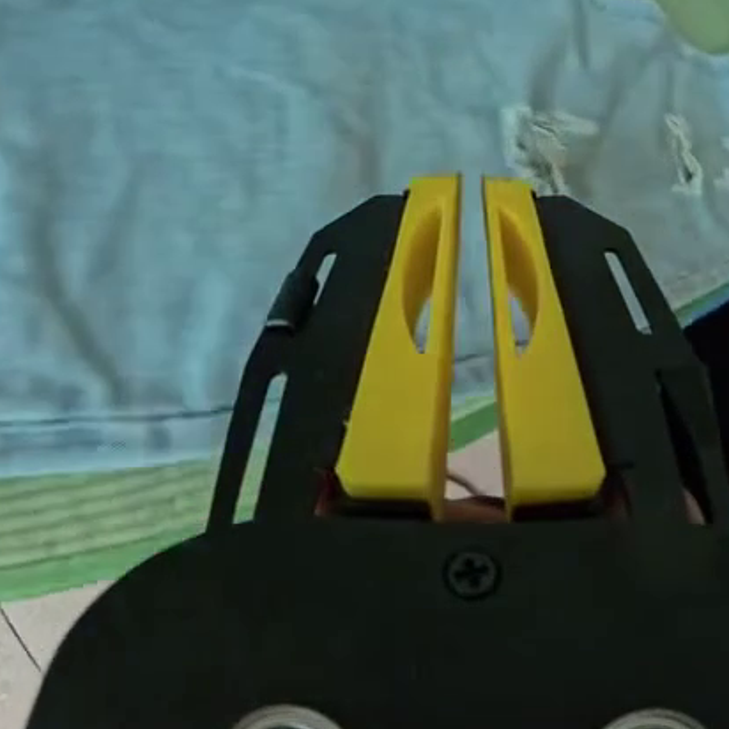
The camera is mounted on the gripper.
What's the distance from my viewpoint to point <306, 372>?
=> Approximately 8.3 centimeters
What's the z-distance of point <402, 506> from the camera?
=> Approximately 7.2 centimeters
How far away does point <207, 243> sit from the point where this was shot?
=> Approximately 23.4 centimeters
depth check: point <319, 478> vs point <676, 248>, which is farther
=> Point <676, 248>
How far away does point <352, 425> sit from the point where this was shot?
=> Approximately 7.7 centimeters
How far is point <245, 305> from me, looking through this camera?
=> Approximately 24.3 centimeters
